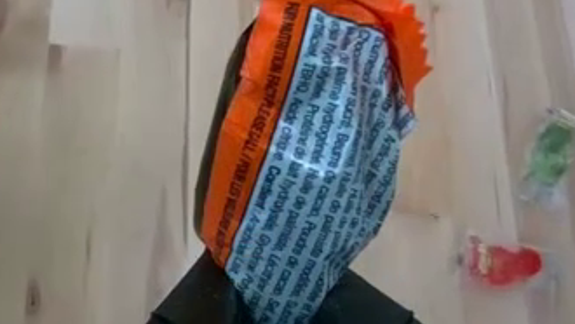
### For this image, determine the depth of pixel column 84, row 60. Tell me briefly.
33.5 centimetres or so.

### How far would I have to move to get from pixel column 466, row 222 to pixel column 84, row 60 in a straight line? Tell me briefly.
approx 26.5 centimetres

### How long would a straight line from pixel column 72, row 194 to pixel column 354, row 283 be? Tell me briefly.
Somewhere around 25.8 centimetres.

